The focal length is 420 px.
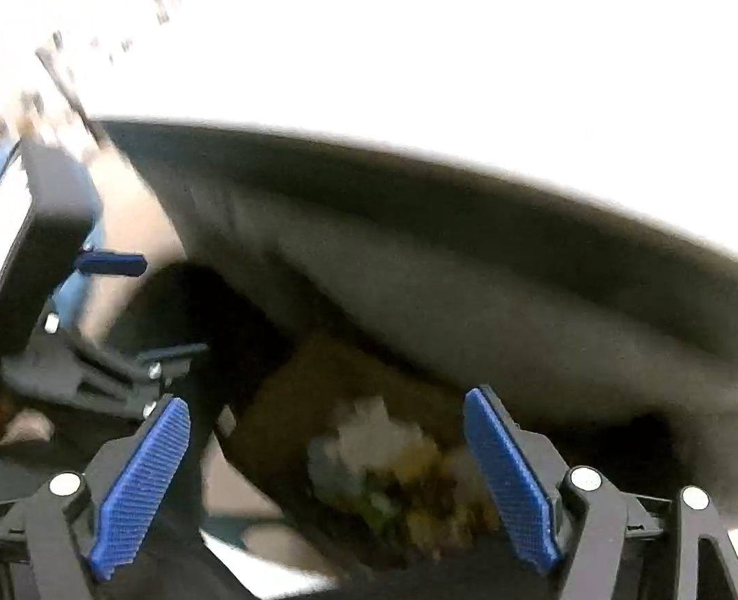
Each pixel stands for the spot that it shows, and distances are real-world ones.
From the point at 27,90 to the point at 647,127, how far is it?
1.423 metres

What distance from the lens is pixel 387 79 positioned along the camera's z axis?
0.177 m

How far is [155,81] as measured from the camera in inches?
10.69

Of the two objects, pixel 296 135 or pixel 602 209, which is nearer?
pixel 602 209

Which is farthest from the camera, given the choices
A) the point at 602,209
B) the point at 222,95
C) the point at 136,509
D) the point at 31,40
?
the point at 31,40

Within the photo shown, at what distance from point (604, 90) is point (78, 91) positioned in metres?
1.400

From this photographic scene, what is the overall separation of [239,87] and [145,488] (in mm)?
211

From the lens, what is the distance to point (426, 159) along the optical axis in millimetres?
140

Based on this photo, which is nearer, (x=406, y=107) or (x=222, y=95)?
(x=406, y=107)

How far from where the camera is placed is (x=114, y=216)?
0.846 metres

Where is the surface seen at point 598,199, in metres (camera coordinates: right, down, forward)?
(0.070, -0.029, 0.111)

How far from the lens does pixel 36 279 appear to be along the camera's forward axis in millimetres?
128

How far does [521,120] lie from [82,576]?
0.587ft

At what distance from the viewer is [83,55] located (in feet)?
3.044

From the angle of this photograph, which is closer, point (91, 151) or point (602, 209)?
point (602, 209)

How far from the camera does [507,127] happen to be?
13.9 centimetres

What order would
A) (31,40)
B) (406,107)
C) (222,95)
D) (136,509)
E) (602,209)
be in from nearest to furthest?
1. (136,509)
2. (602,209)
3. (406,107)
4. (222,95)
5. (31,40)

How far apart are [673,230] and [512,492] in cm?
8.6

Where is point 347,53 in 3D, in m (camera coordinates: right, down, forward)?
(-0.009, -0.137, 0.206)

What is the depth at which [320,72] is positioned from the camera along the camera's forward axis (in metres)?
0.197

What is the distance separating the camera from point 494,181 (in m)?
0.130

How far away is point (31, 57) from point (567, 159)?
1.423 metres

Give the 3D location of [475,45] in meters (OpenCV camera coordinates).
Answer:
(0.058, -0.130, 0.185)
